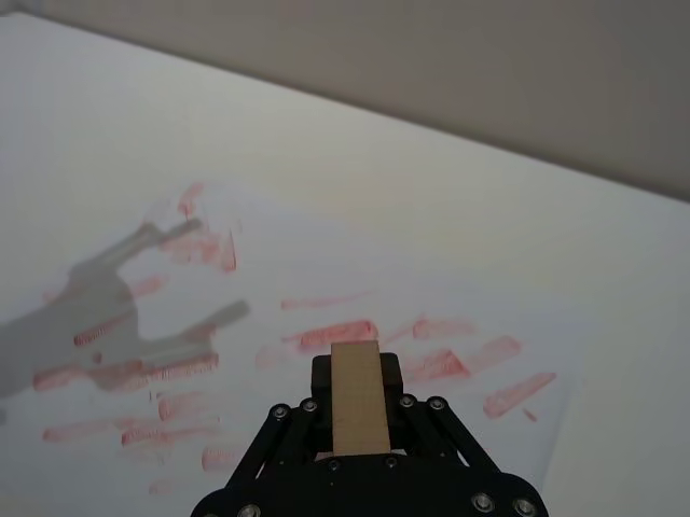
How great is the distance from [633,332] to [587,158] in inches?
5.58

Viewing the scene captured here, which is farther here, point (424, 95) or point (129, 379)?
point (424, 95)

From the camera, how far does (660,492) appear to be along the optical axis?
172 millimetres

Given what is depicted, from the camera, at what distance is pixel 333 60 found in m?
0.37

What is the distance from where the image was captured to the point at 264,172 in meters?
0.32

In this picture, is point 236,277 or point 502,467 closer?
point 502,467

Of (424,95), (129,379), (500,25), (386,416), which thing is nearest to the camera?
(386,416)

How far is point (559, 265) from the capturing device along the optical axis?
249 millimetres

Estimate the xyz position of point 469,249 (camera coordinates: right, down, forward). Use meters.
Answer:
(0.078, -0.006, 0.262)

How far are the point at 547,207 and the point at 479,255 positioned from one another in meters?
0.07

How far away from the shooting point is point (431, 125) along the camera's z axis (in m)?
0.36

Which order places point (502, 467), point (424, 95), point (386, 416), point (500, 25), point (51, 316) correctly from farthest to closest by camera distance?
1. point (424, 95)
2. point (500, 25)
3. point (51, 316)
4. point (502, 467)
5. point (386, 416)

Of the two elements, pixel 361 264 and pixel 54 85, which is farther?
pixel 54 85

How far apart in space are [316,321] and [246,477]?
122 millimetres

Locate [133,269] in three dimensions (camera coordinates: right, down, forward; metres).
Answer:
(-0.134, 0.007, 0.270)

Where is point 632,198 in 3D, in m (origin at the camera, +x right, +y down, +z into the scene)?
(0.191, -0.040, 0.278)

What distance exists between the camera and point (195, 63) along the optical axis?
0.48m

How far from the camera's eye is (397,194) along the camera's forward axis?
0.980ft

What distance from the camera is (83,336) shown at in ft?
0.78

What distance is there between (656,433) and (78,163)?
42.6 cm

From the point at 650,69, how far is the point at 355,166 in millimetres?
192

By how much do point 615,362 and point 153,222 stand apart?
29.3 cm

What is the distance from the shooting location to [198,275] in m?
0.26
